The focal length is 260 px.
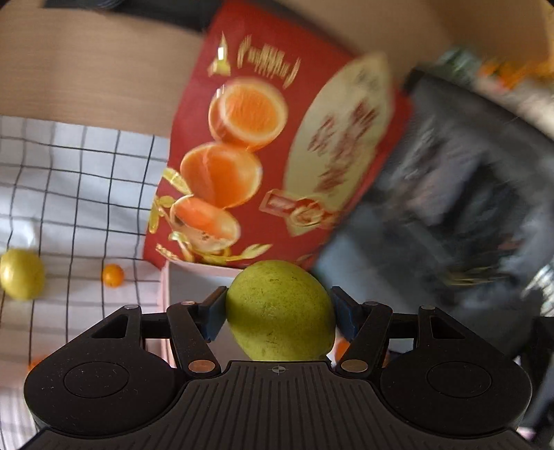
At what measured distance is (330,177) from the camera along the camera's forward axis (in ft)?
0.99

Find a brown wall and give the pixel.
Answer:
(87, 75)

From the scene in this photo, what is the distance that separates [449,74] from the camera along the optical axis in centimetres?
26.8

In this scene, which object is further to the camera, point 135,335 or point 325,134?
point 325,134

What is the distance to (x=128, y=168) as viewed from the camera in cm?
29.9

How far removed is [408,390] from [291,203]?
26.7 centimetres

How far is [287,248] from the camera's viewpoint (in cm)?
34.2

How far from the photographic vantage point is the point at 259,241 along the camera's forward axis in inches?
12.65

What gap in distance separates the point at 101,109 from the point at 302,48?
245mm

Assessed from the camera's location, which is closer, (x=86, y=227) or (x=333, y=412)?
(x=333, y=412)

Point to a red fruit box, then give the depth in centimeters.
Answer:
(263, 145), 26.0 centimeters

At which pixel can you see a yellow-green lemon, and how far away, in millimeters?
(280, 312), 109 millimeters

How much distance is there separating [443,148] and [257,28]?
0.27 meters

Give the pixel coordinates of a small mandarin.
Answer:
(113, 275)

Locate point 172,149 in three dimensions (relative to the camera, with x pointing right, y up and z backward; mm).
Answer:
(-115, 87, -260)

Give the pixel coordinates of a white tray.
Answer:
[194, 277]

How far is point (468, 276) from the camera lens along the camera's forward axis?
0.900ft

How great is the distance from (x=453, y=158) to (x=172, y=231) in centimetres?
37.4

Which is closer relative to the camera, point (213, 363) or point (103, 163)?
point (213, 363)

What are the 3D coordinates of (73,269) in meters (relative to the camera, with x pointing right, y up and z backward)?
(-0.263, -0.054, -0.255)

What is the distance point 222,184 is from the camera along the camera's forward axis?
27.4 centimetres

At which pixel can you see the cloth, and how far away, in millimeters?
(69,179), 261 millimeters

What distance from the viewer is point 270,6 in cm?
22.3
